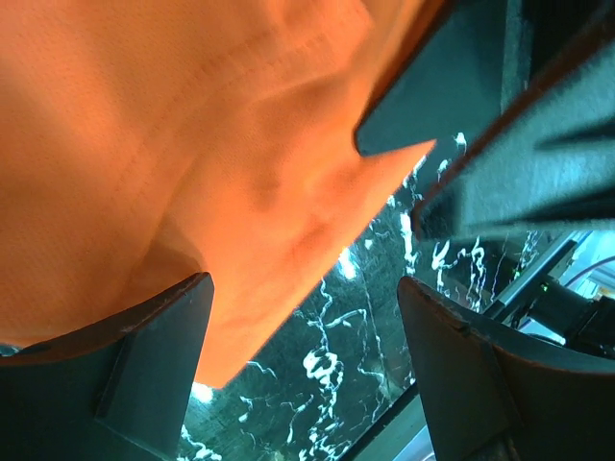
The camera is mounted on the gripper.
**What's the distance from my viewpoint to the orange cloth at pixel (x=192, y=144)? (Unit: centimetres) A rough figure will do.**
13

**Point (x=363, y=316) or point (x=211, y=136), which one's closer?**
point (x=211, y=136)

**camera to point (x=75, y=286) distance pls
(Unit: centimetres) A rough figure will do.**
12

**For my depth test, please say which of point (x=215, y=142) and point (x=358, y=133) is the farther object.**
point (x=358, y=133)

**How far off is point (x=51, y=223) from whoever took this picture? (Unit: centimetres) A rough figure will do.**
11

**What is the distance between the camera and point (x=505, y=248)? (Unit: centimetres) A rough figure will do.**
39

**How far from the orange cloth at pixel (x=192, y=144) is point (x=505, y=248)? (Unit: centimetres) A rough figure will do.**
37

